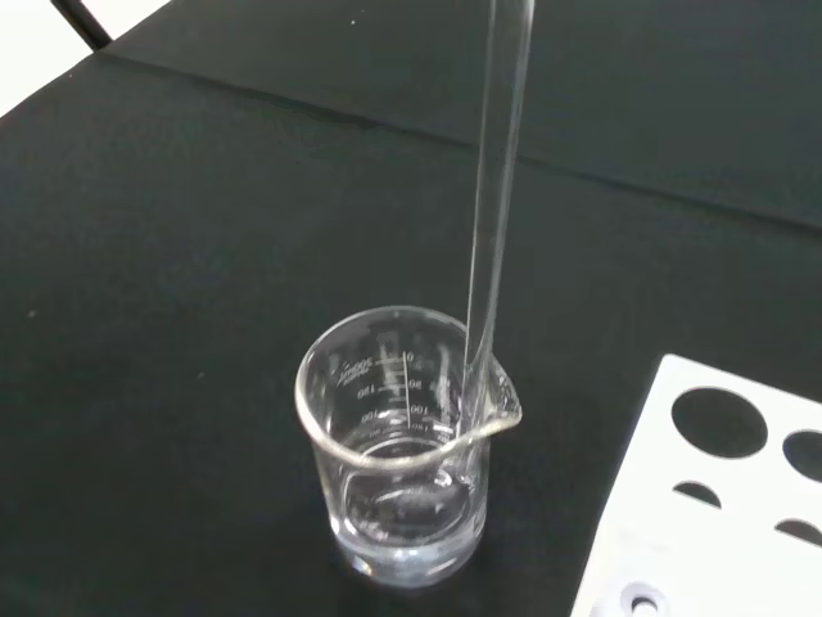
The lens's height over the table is 12 inches.
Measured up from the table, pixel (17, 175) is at 0 inches.
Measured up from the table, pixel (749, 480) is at 3 inches.
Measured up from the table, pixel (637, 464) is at 3 inches.
